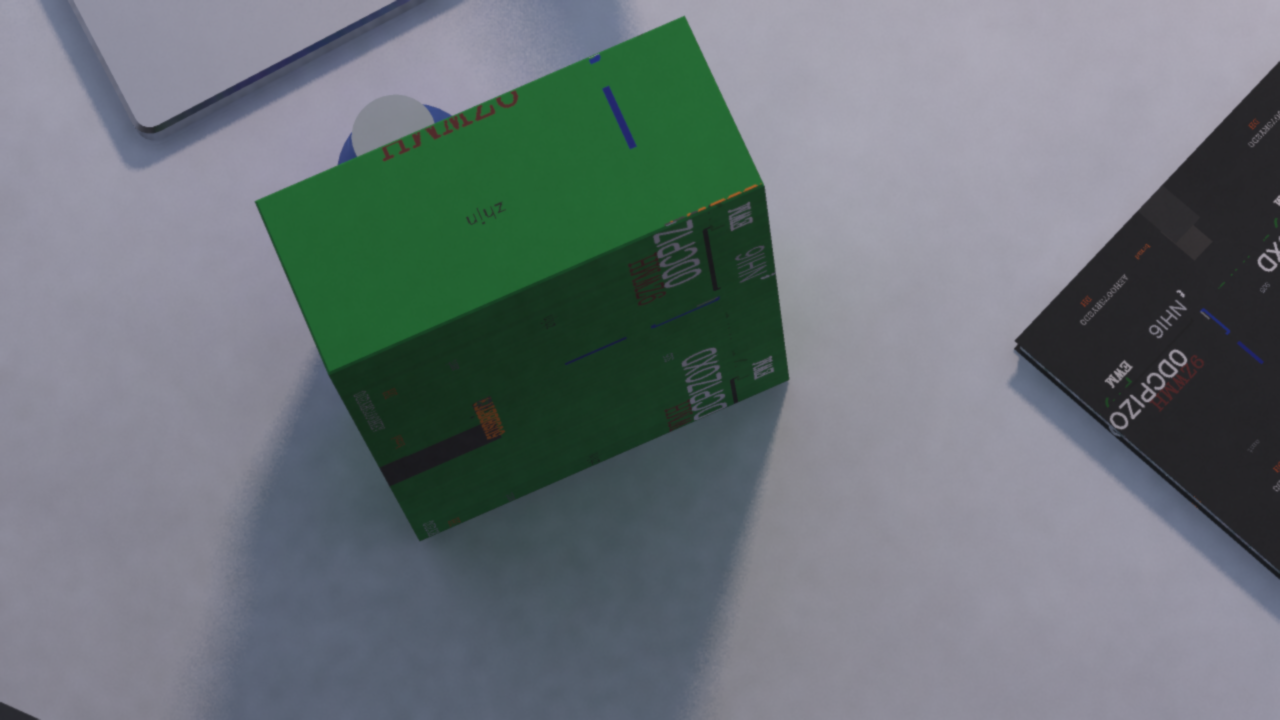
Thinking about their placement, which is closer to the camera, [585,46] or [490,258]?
[490,258]

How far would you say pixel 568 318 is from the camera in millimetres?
1291

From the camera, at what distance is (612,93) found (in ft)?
4.137

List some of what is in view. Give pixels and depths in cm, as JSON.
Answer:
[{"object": "box", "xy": [540, 278], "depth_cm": 124.5}]

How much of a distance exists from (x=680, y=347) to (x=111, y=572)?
250mm

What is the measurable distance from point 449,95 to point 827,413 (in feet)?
0.644

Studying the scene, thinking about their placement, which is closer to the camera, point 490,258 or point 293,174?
point 490,258

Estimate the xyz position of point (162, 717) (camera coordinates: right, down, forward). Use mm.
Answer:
(-179, 134, 1454)

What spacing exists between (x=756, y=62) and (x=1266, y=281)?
21.5 cm

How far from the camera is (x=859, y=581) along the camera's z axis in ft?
4.755

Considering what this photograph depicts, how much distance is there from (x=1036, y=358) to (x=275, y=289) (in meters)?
0.294

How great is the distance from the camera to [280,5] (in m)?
1.517

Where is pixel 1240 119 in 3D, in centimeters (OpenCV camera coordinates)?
(22.9, -9.2, 147.6)

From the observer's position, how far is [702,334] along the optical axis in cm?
137.1

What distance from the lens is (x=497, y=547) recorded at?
1.463 metres

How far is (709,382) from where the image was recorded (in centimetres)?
143.0

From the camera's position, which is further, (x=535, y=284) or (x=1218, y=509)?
(x=1218, y=509)

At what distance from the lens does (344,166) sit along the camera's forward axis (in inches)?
49.63
